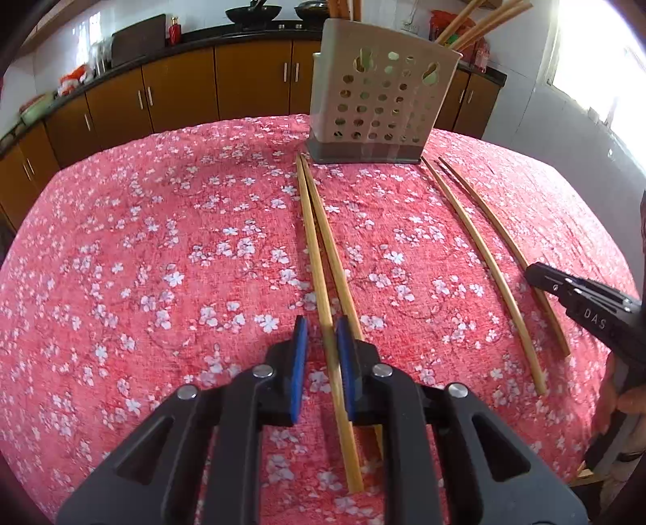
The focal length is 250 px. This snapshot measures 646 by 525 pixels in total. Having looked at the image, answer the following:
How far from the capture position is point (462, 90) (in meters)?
1.17

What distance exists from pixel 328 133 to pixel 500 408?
0.26 metres

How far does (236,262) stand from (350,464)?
132 mm

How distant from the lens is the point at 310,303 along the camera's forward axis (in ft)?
0.46

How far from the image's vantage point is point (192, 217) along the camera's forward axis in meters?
0.17

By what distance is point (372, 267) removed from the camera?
159mm

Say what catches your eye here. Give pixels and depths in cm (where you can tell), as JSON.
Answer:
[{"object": "bright window", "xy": [598, 61]}, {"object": "beige perforated utensil holder", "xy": [384, 101], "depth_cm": 18.7}]

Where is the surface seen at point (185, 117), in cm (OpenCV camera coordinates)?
(-70.9, -75.8, 97.7)

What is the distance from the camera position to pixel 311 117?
223 millimetres

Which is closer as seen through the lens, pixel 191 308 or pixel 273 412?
pixel 273 412

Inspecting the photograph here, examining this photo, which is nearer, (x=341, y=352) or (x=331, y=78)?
(x=341, y=352)

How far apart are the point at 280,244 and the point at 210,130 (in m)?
0.22

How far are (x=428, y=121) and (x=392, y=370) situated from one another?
24.6cm

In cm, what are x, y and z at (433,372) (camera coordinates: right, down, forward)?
(6.2, 6.1, 11.9)

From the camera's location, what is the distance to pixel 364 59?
0.486 feet

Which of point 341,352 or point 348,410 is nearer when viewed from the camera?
point 348,410

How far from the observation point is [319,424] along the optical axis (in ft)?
0.33

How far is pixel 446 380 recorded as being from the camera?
116 millimetres
